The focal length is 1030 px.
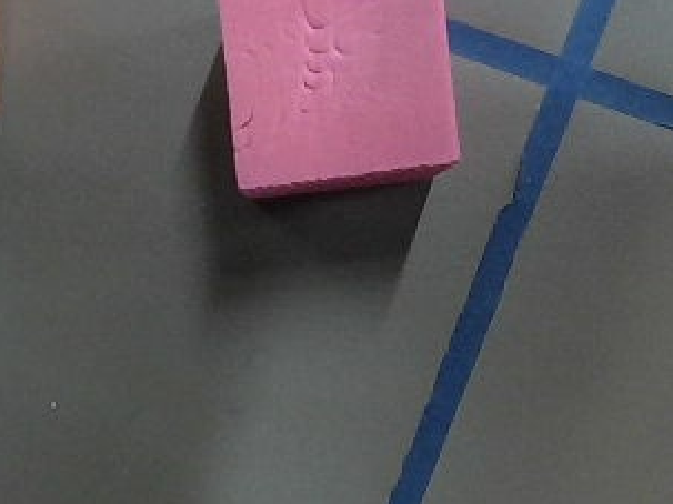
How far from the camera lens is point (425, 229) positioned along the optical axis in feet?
1.095

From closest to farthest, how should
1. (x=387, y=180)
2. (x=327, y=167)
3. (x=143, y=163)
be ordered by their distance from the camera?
(x=327, y=167) → (x=387, y=180) → (x=143, y=163)

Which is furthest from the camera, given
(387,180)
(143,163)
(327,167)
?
(143,163)

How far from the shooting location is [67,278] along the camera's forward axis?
1.088 ft

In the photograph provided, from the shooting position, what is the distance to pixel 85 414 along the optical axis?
33.2 cm

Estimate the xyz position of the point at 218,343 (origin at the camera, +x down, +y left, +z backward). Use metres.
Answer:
(0.030, 0.038, -0.332)

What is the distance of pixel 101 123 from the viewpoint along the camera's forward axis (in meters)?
0.332

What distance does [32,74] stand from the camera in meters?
0.331

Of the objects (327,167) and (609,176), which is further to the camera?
(609,176)

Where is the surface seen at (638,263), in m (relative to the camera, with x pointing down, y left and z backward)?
(0.004, -0.095, -0.335)

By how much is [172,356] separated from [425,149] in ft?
0.371

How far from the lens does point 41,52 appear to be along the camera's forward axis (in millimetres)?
331

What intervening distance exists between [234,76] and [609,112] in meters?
0.128

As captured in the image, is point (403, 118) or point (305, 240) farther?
point (305, 240)

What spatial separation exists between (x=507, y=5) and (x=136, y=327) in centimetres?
15.8

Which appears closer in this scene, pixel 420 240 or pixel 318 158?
pixel 318 158

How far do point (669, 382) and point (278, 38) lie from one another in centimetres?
16.7

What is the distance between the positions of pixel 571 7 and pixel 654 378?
12.0 cm

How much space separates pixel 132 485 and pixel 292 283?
85 millimetres

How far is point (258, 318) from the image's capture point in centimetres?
33.3

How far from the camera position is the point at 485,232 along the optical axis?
13.15 inches

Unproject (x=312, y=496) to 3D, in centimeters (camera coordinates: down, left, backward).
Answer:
(8.0, 0.8, -33.3)

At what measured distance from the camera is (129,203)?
33.2cm
